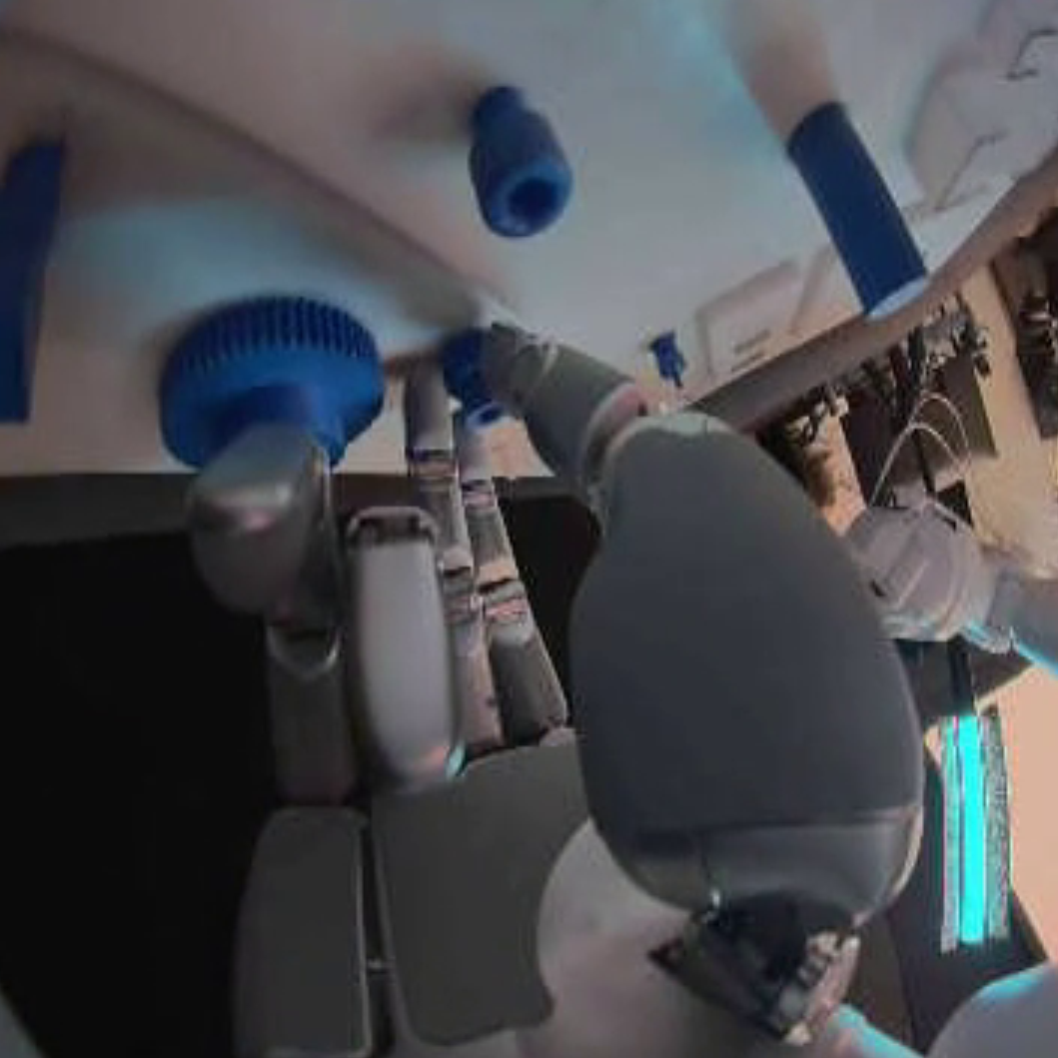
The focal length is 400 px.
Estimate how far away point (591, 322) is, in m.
0.144
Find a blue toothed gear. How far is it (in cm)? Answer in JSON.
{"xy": [274, 376], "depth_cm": 7.7}
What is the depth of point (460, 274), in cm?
9.5
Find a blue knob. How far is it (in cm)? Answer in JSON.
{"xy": [517, 160], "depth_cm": 4.9}
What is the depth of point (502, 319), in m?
0.122
